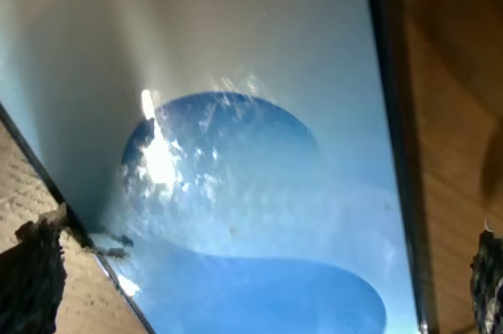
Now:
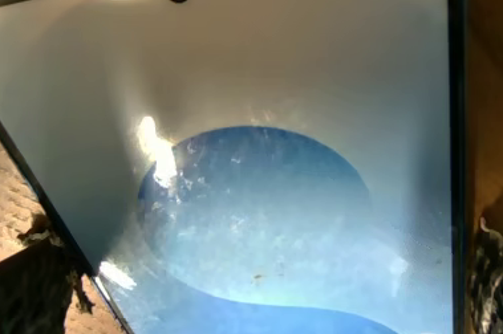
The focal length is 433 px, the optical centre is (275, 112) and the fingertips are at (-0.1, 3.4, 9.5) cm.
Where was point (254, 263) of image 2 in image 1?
[228, 218]
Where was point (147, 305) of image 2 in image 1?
[137, 264]
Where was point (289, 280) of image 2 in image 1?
[260, 232]
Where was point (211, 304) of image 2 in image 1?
[194, 259]
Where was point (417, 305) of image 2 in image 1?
[374, 250]
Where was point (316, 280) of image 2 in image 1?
[283, 231]
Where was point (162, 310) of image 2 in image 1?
[152, 269]
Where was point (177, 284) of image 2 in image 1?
[162, 242]
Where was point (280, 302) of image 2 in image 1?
[255, 254]
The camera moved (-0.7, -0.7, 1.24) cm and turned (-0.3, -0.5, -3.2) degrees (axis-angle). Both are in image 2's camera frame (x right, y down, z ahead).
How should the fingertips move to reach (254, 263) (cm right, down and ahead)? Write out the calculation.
In image 1: (228, 218)
Lens distortion: small
Without the rotation = (228, 218) rotated by (0.3, 0.5, 3.2) degrees = (226, 213)
Shift in y = 213 - 263 = -50 px
Pixels from centre = 213 - 112 = 101 px
Depth = (focal length × move down - pixels from centre × move ahead) / shift = (433 × (-0.7) - 101 × 1.24) / (-50) = (-303.1 - 125.24) / (-50) = -428.34 / (-50) = 8.6 cm
Right of the camera = (x - centre x) × depth / focal length = (254 - 275) × 8.6 / 433 = -0.4 cm
Down from the camera = (y - centre y) × depth / focal length = (263 - 112) × 8.6 / 433 = 3.0 cm
Offset = (right, down, depth) - fingertips = (-0.4, 3.0, 8.6) - (-0.1, 3.4, 9.5) = (-0.3, -0.4, -0.9) cm
If I closed now, would that point be between the fingertips? yes
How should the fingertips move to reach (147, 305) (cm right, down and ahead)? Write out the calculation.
In image 1: (137, 264)
Lens distortion: small
Without the rotation = (137, 264) rotated by (0.3, 0.5, 3.2) degrees = (133, 253)
Shift in y = 253 - 305 = -52 px
Pixels from centre = 253 - 112 = 141 px
Depth = (focal length × move down - pixels from centre × move ahead) / shift = (433 × (-0.7) - 141 × 1.24) / (-52) = (-303.1 - 174.84) / (-52) = -477.94 / (-52) = 9.2 cm
Right of the camera = (x - centre x) × depth / focal length = (147 - 275) × 9.2 / 433 = -2.7 cm
Down from the camera = (y - centre y) × depth / focal length = (305 - 112) × 9.2 / 433 = 4.1 cm
Offset = (right, down, depth) - fingertips = (-2.7, 4.1, 9.2) - (-0.1, 3.4, 9.5) = (-2.6, 0.7, -0.3) cm
If I closed now, would that point be between the fingertips? maybe
